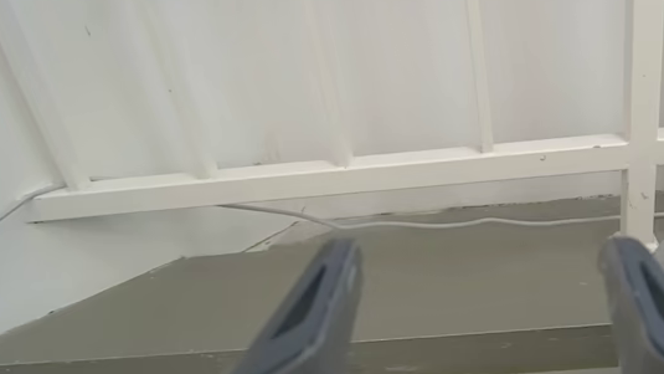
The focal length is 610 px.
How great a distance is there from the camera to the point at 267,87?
1.08 m

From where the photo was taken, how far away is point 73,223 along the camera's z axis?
100.1cm

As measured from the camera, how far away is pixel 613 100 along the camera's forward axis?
948mm

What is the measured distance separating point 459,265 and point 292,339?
83.4cm

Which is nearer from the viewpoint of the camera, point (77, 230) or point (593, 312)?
point (593, 312)

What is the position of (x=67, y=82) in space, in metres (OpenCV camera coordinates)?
(-0.364, -0.145, 0.945)

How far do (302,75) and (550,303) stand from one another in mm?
558

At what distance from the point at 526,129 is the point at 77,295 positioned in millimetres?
777

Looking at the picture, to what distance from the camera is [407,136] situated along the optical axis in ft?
3.49

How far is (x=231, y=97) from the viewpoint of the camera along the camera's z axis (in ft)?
3.59

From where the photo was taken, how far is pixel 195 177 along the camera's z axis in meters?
0.91

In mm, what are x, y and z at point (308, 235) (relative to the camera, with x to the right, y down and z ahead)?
(-37, 86, 1084)

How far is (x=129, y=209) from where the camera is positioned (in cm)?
93.1

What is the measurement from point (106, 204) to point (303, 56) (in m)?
0.38

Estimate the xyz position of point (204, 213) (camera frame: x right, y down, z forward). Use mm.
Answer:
(-212, 47, 1106)

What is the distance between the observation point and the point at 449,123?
1.04 meters

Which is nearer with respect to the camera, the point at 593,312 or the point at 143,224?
the point at 593,312

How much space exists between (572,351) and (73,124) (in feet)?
2.53

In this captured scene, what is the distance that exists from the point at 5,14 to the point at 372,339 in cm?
62.0

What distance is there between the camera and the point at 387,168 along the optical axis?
2.663 ft

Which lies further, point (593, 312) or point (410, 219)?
point (410, 219)
